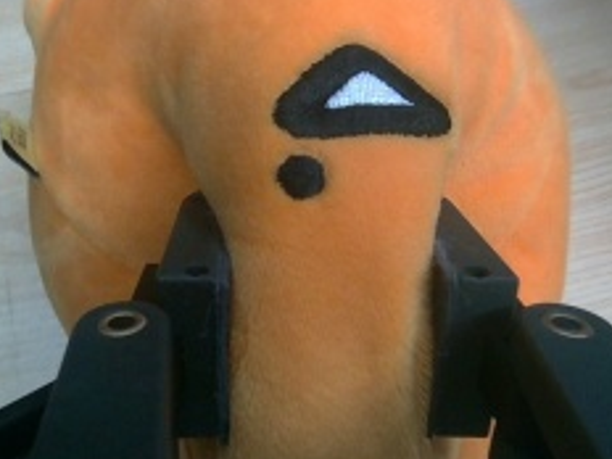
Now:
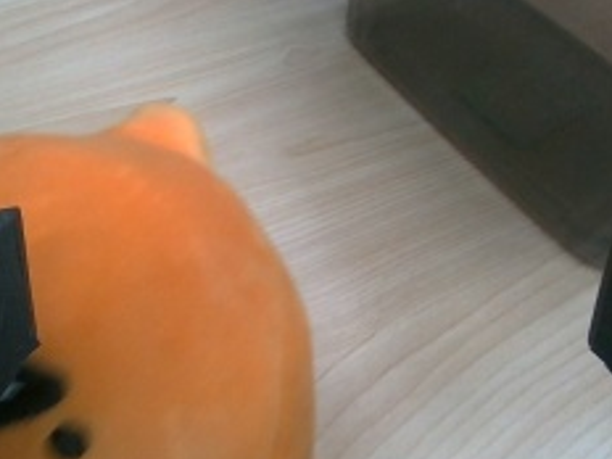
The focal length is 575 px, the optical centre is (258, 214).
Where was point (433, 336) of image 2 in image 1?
out of view
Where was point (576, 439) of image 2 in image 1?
out of view
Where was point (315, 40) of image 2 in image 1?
out of view
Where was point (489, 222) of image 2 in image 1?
out of view
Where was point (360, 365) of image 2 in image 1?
out of view
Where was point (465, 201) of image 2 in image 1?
out of view
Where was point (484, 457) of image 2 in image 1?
out of view
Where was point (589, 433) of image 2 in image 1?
out of view
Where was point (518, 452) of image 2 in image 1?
out of view
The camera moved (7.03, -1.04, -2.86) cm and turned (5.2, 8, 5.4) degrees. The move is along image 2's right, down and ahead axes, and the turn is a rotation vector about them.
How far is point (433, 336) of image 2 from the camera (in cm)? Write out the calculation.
Match in image 1: out of view, so can't triangulate
Estimated depth ≈ 22.1 cm
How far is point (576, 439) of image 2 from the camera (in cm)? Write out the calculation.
Match in image 1: out of view, so can't triangulate
Estimated depth ≈ 20.2 cm
